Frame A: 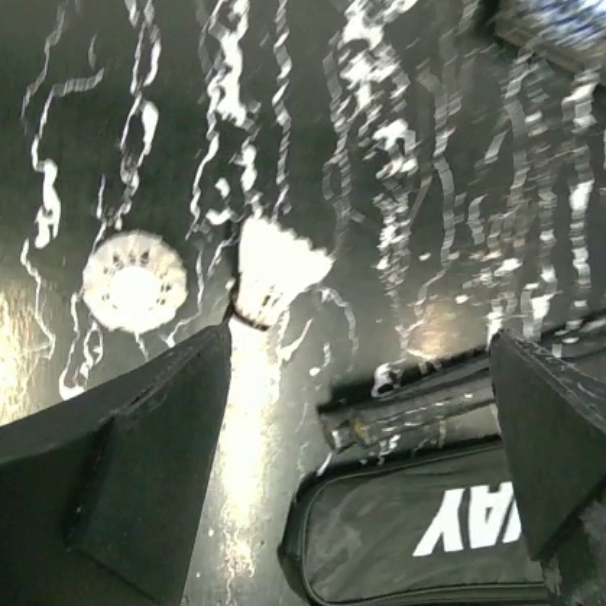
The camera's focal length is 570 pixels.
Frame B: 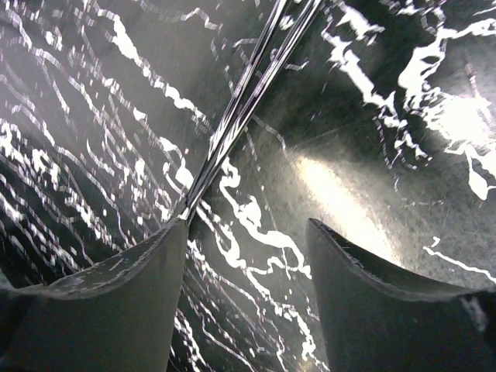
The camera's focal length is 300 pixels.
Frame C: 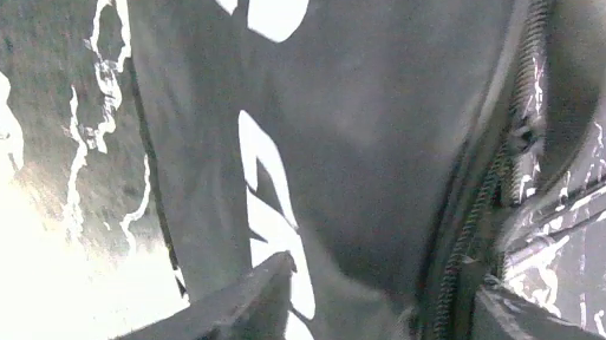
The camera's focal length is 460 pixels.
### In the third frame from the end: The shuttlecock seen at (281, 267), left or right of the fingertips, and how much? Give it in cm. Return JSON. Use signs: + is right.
{"right_cm": -5.5}

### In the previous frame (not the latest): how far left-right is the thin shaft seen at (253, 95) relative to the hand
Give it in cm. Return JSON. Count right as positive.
{"right_cm": 0.4}

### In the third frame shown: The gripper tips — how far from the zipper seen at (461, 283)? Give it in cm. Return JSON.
{"result_cm": 3.8}

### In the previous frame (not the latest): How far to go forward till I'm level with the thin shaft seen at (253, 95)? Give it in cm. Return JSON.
{"result_cm": 8.8}

